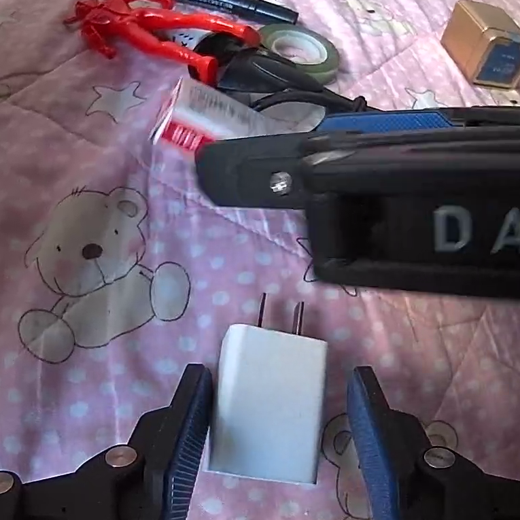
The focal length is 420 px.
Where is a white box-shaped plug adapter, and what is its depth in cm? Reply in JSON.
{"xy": [271, 375], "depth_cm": 11.2}
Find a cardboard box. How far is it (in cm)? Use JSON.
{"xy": [482, 41], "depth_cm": 22.6}
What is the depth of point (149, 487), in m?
0.070
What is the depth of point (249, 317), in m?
0.139
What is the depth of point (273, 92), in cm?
17.2
